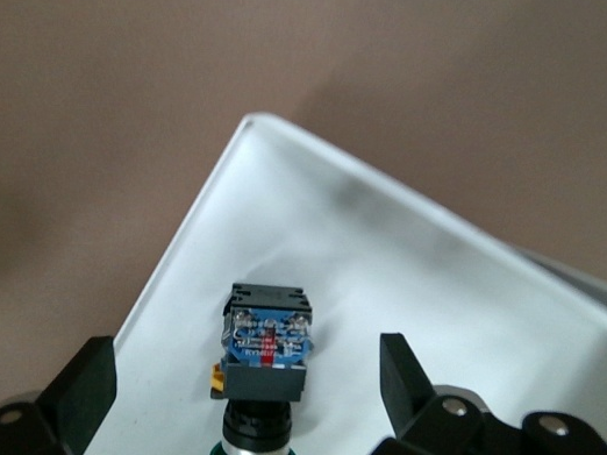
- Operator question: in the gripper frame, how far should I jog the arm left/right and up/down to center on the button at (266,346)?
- right: 0.2 inches; down: 1.1 inches
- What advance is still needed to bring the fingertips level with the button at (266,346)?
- 2.0 inches
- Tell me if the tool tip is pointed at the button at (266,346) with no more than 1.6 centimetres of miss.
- no
